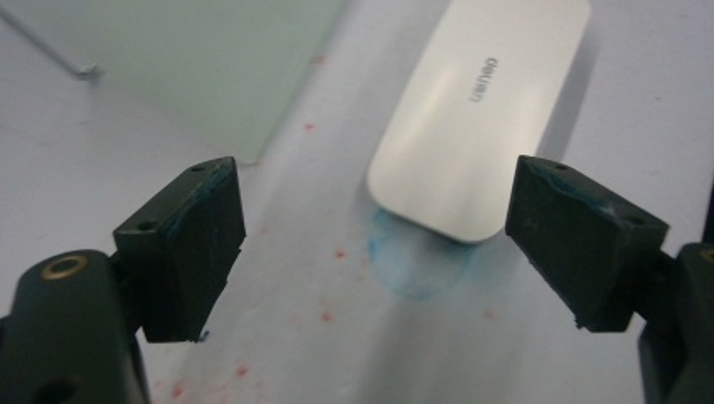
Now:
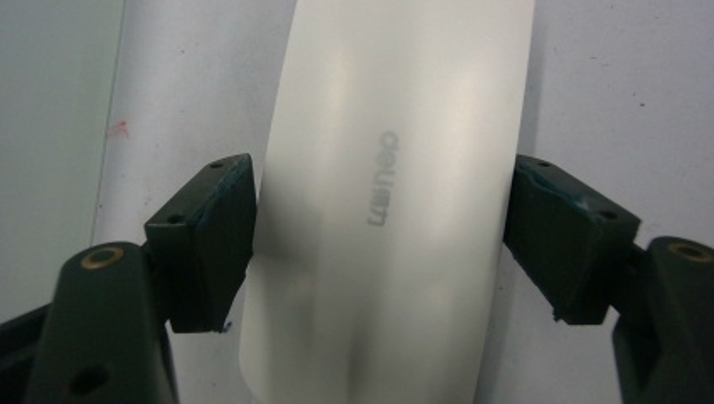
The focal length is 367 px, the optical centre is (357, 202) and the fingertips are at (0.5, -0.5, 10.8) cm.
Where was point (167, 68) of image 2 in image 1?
[357, 34]
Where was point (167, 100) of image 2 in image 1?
[352, 50]
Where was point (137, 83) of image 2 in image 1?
[337, 38]
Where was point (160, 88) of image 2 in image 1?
[350, 43]
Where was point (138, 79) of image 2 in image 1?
[339, 37]
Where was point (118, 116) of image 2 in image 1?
[320, 53]
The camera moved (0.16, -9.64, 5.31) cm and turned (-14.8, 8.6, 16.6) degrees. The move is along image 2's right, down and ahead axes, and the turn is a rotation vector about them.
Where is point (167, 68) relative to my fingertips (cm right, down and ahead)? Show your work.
Same point in image 1: (357, 34)
Lens distortion: small
Without the rotation = (357, 34) rotated by (14.8, -8.6, -16.6) degrees = (223, -86)
Parallax in y = -86 − 68 = -154 px
Pixels from centre = -86 − 202 = -288 px
Depth = (focal length × move down − pixels from centre × move ahead) / parallax = (367 × (-9.64) − (-288) × 5.31) / (-154) = (-3537.88 − (-1529.28)) / (-154) = -2008.6 / (-154) = 13.0 cm
Right of the camera = (x − centre x) × depth / focal length = (167 − 357) × 13.0 / 367 = -6.7 cm
Down from the camera = (y − centre y) × depth / focal length = (68 − 202) × 13.0 / 367 = -4.7 cm
From the fingertips = (right, down, depth) − fingertips = (-6.7, -4.7, 13.0) − (0.5, -0.5, 10.8) = (-7.2, -4.2, 2.2) cm
Between the fingers? no
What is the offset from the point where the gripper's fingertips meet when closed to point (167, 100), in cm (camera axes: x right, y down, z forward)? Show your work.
Same point in image 1: (352, 50)
Lens distortion: small
Without the rotation = (352, 50) rotated by (14.8, -8.6, -16.6) degrees = (224, -63)
Parallax in y = -63 − 100 = -163 px
Pixels from centre = -63 − 202 = -265 px
Depth = (focal length × move down − pixels from centre × move ahead) / parallax = (367 × (-9.64) − (-265) × 5.31) / (-163) = (-3537.88 − (-1407.15)) / (-163) = -2130.73 / (-163) = 13.1 cm
Right of the camera = (x − centre x) × depth / focal length = (167 − 357) × 13.1 / 367 = -6.8 cm
Down from the camera = (y − centre y) × depth / focal length = (100 − 202) × 13.1 / 367 = -3.6 cm
From the fingertips = (right, down, depth) − fingertips = (-6.8, -3.6, 13.1) − (0.5, -0.5, 10.8) = (-7.3, -3.1, 2.3) cm
Between the fingers? no
